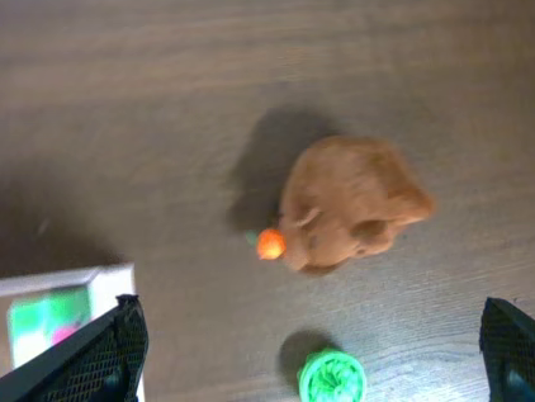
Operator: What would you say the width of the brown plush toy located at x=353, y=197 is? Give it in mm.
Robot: 109 mm.
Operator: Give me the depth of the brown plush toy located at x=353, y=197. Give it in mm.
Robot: 293 mm.
